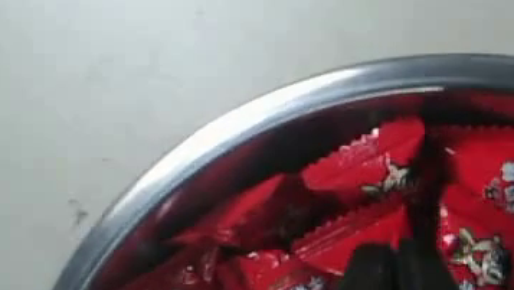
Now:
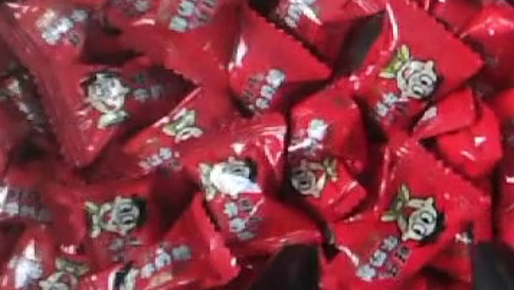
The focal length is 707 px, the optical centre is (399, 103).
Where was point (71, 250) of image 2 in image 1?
out of view
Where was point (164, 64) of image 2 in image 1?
out of view
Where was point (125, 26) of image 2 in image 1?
out of view
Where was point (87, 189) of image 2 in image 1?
out of view
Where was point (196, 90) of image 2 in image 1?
out of view
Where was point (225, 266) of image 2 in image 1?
out of view
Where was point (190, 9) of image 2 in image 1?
out of view
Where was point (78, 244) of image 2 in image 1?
out of view
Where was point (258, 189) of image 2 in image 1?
out of view
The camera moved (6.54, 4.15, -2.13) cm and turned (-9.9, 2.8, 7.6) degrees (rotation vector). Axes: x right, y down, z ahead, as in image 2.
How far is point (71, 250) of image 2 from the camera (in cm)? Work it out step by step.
Same point in image 1: out of view, so can't triangulate
Depth ≈ 22.2 cm
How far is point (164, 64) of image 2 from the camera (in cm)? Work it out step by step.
Same point in image 1: out of view, so can't triangulate
Depth ≈ 19.6 cm
